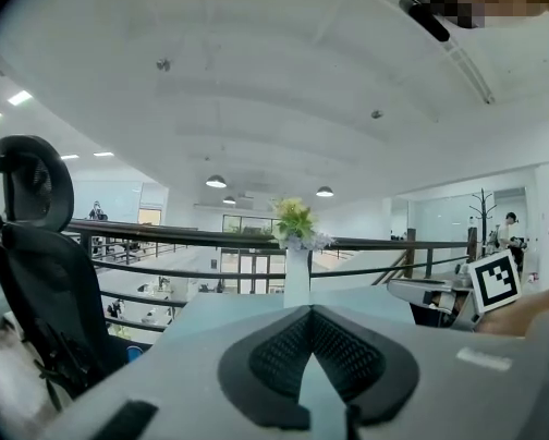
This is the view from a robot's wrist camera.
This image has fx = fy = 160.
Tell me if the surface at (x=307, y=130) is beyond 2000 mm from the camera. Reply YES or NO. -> YES
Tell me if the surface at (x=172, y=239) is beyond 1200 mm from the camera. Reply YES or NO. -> NO
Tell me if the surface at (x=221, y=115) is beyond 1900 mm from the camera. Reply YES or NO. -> YES
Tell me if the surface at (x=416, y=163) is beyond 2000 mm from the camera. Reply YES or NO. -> YES
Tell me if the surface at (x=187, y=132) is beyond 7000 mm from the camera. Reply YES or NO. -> NO
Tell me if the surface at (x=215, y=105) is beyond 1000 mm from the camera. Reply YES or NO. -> YES
